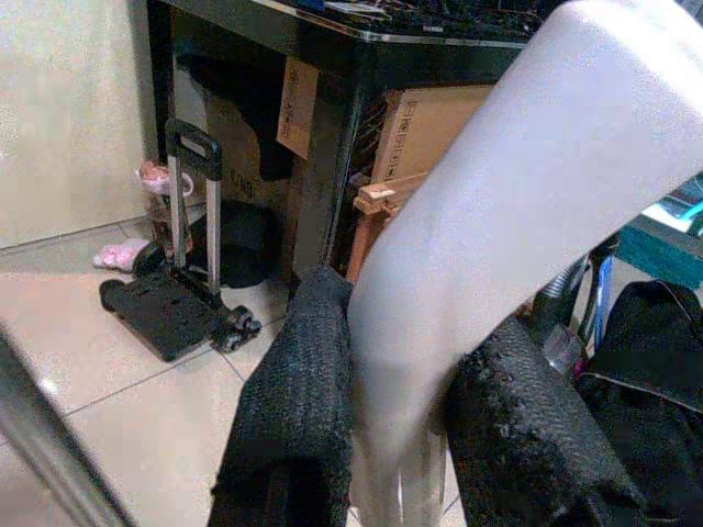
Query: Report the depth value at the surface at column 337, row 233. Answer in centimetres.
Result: 72.4
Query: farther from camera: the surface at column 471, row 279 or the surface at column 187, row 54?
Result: surface at column 187, row 54
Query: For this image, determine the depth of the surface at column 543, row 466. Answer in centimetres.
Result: 5.4
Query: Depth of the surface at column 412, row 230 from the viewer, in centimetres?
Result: 6.2
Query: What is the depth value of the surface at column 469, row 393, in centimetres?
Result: 6.6
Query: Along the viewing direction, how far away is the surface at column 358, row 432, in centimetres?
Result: 7.9
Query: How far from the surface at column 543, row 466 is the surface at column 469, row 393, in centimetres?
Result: 1.4
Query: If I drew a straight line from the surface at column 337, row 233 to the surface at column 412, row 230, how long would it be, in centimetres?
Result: 66.3
